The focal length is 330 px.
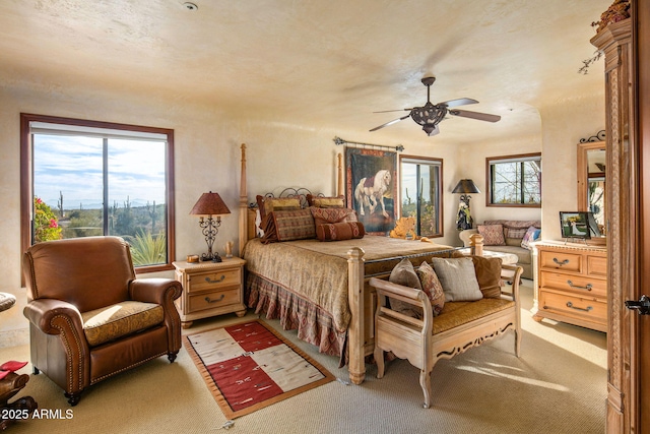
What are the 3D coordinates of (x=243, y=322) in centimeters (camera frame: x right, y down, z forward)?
(-92, 118, 372)

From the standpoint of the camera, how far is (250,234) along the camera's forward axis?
437 centimetres

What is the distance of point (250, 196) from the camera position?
450 cm

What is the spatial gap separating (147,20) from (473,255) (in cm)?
324

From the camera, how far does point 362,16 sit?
2127 mm

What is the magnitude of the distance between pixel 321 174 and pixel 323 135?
0.60 metres

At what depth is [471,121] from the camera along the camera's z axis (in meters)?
4.89

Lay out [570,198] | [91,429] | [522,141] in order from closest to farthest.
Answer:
1. [91,429]
2. [570,198]
3. [522,141]

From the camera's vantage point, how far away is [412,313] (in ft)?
7.76

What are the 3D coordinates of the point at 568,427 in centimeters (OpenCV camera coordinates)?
(144, 125, 197)

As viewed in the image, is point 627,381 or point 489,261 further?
point 489,261

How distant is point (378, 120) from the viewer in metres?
4.74

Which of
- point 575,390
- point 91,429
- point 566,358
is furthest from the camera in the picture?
point 566,358

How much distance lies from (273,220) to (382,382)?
7.00 feet

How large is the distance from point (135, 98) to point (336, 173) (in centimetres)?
285

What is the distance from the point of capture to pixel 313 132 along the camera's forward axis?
503 centimetres

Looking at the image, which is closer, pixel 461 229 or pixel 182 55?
pixel 182 55

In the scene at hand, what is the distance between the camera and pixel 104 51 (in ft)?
8.46

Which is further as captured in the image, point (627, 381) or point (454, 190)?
point (454, 190)

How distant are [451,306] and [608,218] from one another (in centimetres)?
136

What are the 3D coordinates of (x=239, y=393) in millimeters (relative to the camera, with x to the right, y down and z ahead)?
(-605, 1246, 2344)

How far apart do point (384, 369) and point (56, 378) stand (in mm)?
2337

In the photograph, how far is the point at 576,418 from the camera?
2.05m
